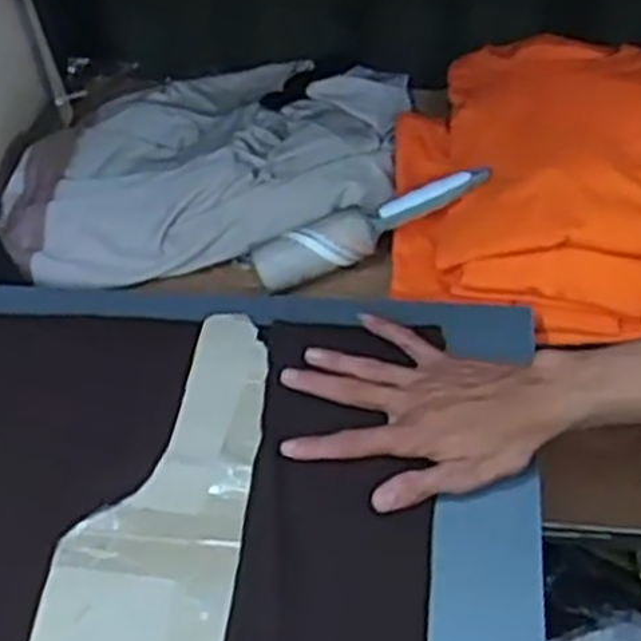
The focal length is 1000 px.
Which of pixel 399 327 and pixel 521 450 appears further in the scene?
pixel 399 327

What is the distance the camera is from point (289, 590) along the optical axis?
69.0cm

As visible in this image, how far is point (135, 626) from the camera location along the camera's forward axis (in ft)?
2.220

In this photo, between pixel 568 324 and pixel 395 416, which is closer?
pixel 395 416

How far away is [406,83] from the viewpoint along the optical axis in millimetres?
1053

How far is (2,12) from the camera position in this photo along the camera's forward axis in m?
0.994

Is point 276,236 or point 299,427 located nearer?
point 299,427

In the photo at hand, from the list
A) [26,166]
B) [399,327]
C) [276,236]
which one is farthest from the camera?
[26,166]

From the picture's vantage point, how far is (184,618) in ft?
2.228

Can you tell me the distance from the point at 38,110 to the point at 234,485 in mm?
566

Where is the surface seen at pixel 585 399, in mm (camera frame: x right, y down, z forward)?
(171, 51, 651)

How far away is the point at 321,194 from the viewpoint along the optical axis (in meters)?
0.911

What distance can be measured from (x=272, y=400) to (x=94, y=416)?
148mm

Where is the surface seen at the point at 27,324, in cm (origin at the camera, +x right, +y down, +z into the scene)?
(-23.9, 0.2, 82.8)

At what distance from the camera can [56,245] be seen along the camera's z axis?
35.95 inches

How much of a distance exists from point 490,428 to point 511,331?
10.8 cm

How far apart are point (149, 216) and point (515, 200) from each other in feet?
1.092

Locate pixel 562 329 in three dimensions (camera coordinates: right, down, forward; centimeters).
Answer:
(20.5, 0.7, 84.6)

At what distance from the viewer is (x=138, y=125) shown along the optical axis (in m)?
1.020

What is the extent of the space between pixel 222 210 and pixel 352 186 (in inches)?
4.75

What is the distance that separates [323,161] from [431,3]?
19.1cm

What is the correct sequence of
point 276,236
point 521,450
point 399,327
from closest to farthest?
point 521,450
point 399,327
point 276,236

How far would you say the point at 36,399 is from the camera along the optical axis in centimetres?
79.9
